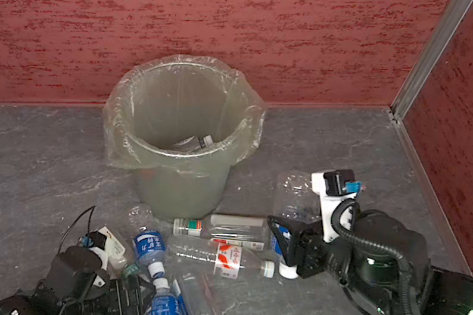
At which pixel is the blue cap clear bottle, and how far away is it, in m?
(198, 295), 0.867 m
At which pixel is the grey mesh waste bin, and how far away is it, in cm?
(182, 124), 100.8 cm
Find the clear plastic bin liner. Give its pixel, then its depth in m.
(166, 116), 1.023 m
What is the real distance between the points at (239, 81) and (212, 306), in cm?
45.6
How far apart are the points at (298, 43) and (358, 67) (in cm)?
20.0
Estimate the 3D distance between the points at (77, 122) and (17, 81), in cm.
20.6
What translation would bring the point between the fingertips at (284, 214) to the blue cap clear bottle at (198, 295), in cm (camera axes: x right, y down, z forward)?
-12.3, 19.4, 20.2
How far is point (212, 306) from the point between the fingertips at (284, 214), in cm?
30.5
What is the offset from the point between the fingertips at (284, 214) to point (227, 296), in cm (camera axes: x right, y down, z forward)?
-5.9, 20.8, 23.5
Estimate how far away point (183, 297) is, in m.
0.850
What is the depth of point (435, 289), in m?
0.483
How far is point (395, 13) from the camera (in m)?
1.033
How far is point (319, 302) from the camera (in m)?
0.888
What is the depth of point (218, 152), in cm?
78.1
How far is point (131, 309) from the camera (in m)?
0.698
